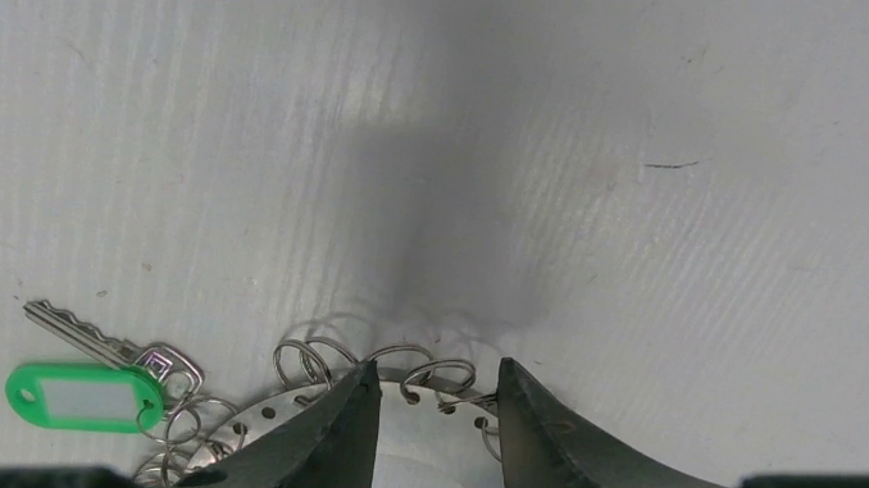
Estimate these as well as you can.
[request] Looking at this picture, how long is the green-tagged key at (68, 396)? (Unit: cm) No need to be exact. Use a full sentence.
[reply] The physical length of the green-tagged key at (68, 396) comes to roughly 5 cm.
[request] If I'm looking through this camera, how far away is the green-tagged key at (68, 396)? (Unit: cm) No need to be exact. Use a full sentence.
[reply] Seen from the camera, the green-tagged key at (68, 396) lies at a depth of 17 cm.
